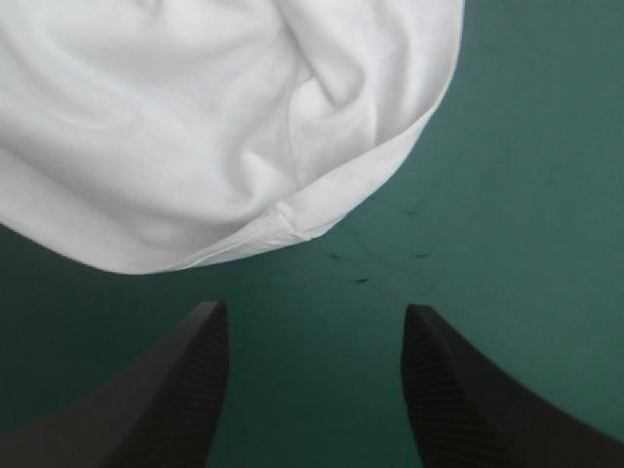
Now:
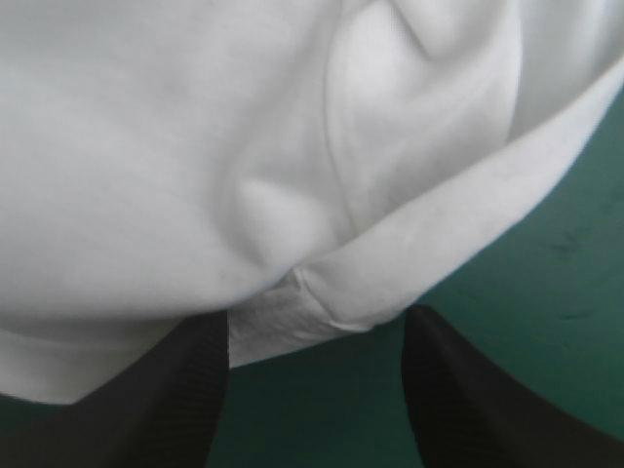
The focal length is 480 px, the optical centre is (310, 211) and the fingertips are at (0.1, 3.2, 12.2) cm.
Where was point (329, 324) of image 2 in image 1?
[292, 233]
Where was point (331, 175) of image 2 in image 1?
[289, 152]
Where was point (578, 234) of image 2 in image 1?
[417, 206]
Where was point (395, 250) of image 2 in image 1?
[328, 192]
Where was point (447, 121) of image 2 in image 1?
[343, 132]
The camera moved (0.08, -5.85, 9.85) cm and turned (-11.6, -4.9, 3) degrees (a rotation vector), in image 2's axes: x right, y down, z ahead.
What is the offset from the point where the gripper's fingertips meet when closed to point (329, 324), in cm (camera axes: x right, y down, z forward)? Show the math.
In image 1: (292, 233)
Lens distortion: small
Without the rotation = (292, 233) rotated by (11.6, 4.9, -3) degrees = (332, 135)
Disparity in y = 135 - 324 = -189 px
Pixels from centre = 135 - 211 = -76 px
Depth = (focal length * move down - pixels from centre * move ahead) / disparity = (480 * (-5.85) - (-76) * 9.85) / (-189) = (-2808 - (-748.6)) / (-189) = -2059.4 / (-189) = 10.9 cm
Right of the camera = (x - centre x) * depth / focal length = (329 - 310) * 10.9 / 480 = 0.4 cm
Down from the camera = (y - centre y) * depth / focal length = (324 - 211) * 10.9 / 480 = 2.6 cm
Offset = (right, down, depth) - fingertips = (0.4, 2.6, 10.9) - (0.1, 3.2, 12.2) = (0.3, -0.6, -1.3) cm
Would closing now pinch that exact spot? maybe
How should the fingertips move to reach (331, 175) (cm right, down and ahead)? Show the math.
In image 1: (289, 152)
Lens distortion: small
Without the rotation = (289, 152) rotated by (11.6, 4.9, -3) degrees = (324, 50)
Disparity in y = 50 - 175 = -125 px
Pixels from centre = 50 - 211 = -161 px
Depth = (focal length * move down - pixels from centre * move ahead) / disparity = (480 * (-5.85) - (-161) * 9.85) / (-125) = (-2808 - (-1585.85)) / (-125) = -1222.15 / (-125) = 9.8 cm
Right of the camera = (x - centre x) * depth / focal length = (331 - 310) * 9.8 / 480 = 0.4 cm
Down from the camera = (y - centre y) * depth / focal length = (175 - 211) * 9.8 / 480 = -0.7 cm
Offset = (right, down, depth) - fingertips = (0.4, -0.7, 9.8) - (0.1, 3.2, 12.2) = (0.3, -3.9, -2.4) cm
Would closing now pinch that exact spot? no
